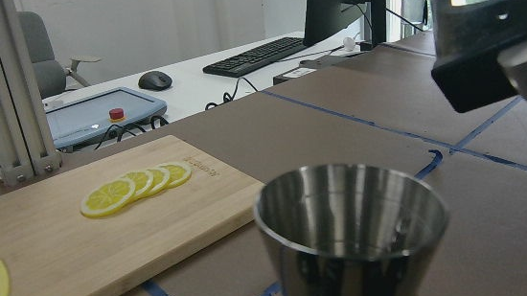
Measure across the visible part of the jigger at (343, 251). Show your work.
Physical span ≈ 3.8 cm
Endpoints: (267, 251), (433, 251)
Span in pixels = 433 - 267 = 166 px
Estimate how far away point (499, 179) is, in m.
0.514
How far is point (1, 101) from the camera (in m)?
0.521
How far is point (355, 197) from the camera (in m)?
0.133
